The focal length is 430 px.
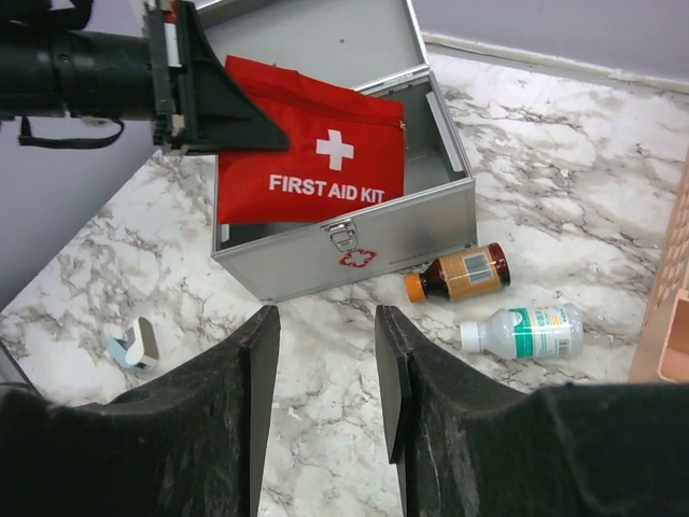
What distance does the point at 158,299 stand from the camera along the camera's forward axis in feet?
1.799

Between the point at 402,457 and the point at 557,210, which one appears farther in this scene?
the point at 557,210

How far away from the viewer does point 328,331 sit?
1.505 feet

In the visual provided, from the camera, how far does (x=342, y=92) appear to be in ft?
1.262

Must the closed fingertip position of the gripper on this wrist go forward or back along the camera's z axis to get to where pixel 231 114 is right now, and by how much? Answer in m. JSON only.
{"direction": "forward", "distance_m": 0.171}

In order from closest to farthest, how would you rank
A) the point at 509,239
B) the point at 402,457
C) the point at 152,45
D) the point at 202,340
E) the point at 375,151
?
1. the point at 402,457
2. the point at 152,45
3. the point at 375,151
4. the point at 509,239
5. the point at 202,340

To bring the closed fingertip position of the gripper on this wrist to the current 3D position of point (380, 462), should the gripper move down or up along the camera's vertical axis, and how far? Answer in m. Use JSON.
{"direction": "down", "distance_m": 0.164}

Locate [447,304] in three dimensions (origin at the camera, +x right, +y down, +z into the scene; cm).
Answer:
(10.4, 4.5, 43.6)

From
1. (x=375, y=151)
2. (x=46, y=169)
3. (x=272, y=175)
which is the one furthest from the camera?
(x=46, y=169)

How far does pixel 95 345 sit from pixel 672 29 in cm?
77.7

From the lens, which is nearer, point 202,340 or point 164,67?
point 164,67

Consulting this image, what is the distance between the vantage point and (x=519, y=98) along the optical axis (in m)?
0.547

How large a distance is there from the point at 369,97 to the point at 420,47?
0.102m

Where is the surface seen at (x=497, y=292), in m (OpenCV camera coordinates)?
(0.153, 0.032, 0.427)

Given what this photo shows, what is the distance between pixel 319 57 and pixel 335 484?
45.8 cm

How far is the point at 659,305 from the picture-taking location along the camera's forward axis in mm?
341

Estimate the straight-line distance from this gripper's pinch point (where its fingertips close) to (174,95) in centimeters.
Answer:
22.8

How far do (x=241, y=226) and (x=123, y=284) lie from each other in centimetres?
25.2

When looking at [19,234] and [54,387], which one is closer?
[54,387]

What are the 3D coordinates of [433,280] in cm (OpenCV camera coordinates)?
(8.4, 2.0, 41.3)

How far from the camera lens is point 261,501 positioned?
1.286 ft

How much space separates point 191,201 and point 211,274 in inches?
5.55

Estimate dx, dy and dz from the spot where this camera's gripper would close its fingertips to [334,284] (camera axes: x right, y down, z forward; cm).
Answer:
(-0.7, 0.9, 32.9)

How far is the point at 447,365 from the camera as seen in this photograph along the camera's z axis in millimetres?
90

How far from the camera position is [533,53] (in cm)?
57.9

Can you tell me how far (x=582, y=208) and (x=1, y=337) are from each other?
77.5cm

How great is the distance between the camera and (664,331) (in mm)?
294
